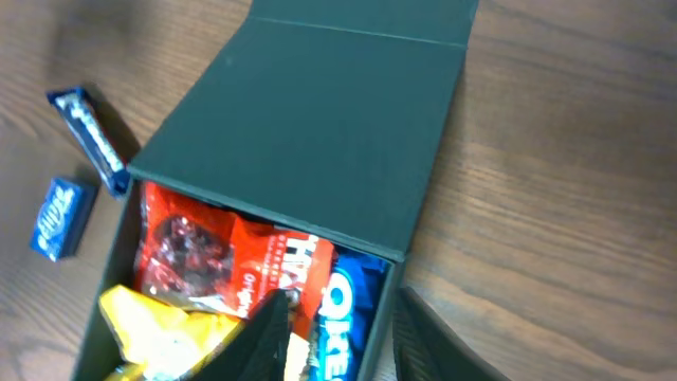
the dark blue snack pack at pixel [71, 102] left/right of gripper ... Left.
TCP to the blue Oreo pack at pixel [69, 200] along tool axis ... 22.2 cm.
gripper lateral delta to the red snack pack at pixel [217, 258] ... 8.8 cm left.
tool tip to the yellow snack pack at pixel [170, 339] ... 19.3 cm.
